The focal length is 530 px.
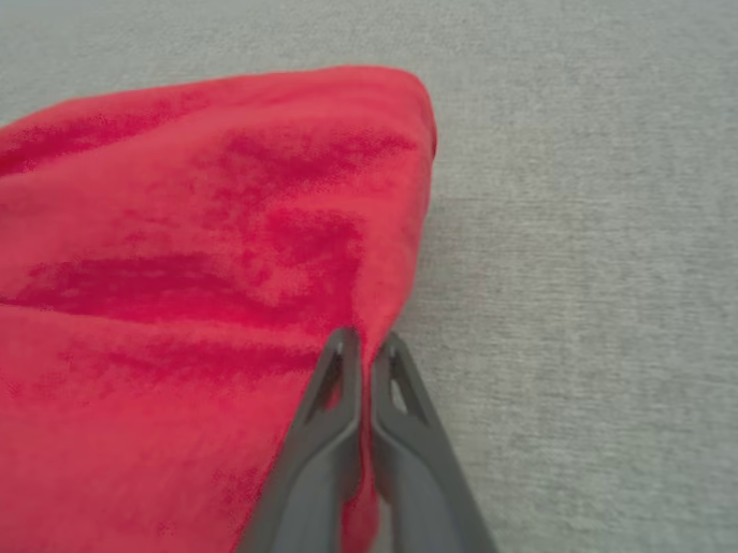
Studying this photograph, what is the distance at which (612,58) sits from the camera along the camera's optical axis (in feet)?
0.670

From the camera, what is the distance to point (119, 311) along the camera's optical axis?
12.1 cm

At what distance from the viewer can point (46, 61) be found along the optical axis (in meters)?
0.253

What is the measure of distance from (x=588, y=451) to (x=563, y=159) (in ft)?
0.305

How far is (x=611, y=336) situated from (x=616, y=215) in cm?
4.1

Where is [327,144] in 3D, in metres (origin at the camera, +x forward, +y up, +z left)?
(0.113, 0.027, 0.009)

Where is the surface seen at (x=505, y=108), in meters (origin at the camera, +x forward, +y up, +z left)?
(0.187, 0.057, -0.047)

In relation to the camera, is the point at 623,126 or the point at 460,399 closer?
the point at 460,399

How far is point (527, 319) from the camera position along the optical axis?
0.131m

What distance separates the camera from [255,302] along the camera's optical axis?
0.390 ft

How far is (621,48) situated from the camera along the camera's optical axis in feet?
0.683

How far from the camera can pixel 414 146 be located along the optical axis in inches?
4.50

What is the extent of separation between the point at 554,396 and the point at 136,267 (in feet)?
0.321

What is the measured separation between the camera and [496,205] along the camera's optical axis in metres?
0.157

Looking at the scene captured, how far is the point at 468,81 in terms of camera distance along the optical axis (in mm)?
200

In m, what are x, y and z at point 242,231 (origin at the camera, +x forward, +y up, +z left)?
(0.118, 0.010, 0.028)

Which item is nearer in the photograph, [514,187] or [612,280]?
[612,280]

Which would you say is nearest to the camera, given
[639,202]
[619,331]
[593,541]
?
[593,541]

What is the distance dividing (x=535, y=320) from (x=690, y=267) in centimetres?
4.3

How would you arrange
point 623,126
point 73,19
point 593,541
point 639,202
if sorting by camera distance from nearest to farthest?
point 593,541 < point 639,202 < point 623,126 < point 73,19

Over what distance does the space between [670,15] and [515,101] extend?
93mm

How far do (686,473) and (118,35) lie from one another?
293 mm
